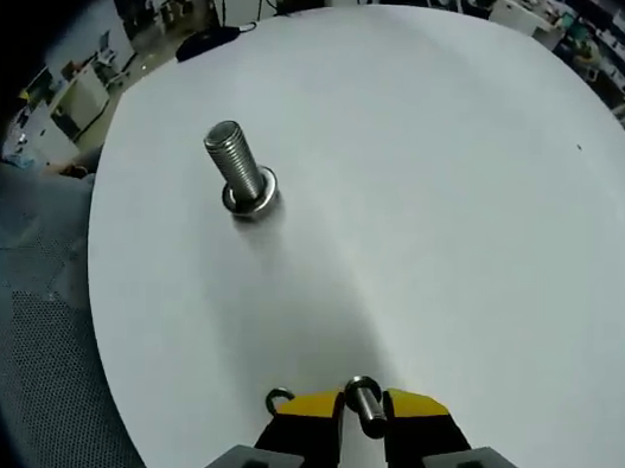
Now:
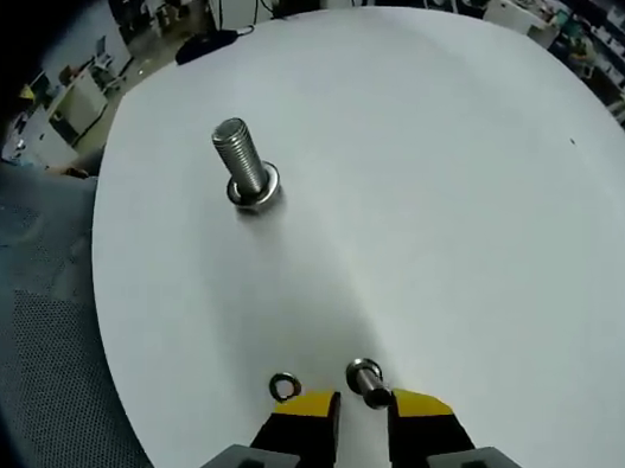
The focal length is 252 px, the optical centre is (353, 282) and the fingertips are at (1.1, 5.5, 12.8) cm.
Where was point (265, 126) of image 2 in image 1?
[264, 127]
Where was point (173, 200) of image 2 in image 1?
[170, 204]
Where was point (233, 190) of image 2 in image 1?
[228, 196]
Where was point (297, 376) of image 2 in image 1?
[293, 389]
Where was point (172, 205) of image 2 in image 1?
[168, 209]
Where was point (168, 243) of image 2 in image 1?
[164, 249]
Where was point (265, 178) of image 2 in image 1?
[261, 183]
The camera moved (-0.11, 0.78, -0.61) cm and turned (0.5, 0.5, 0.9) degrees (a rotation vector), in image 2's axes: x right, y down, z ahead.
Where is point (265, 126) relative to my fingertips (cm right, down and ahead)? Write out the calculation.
Same point in image 1: (264, 127)
Lens distortion: too large to triangulate
Depth by eye ~ 17.2 cm
Right of the camera ~ -7.4 cm
Down from the camera ~ -13.1 cm
From the fingertips = (right, down, depth) - fingertips = (-7.4, -13.1, 17.2) - (1.1, 5.5, 12.8) = (-8.5, -18.6, 4.4) cm
Between the fingers? no
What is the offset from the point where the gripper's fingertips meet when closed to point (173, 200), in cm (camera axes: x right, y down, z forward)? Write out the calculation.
Same point in image 1: (170, 204)
Lens distortion: too large to triangulate
Depth by eye ~ 15.3 cm
Right of the camera ~ -14.1 cm
Down from the camera ~ -6.4 cm
From the fingertips = (right, down, depth) - fingertips = (-14.1, -6.4, 15.3) - (1.1, 5.5, 12.8) = (-15.2, -11.9, 2.5) cm
Between the fingers? no
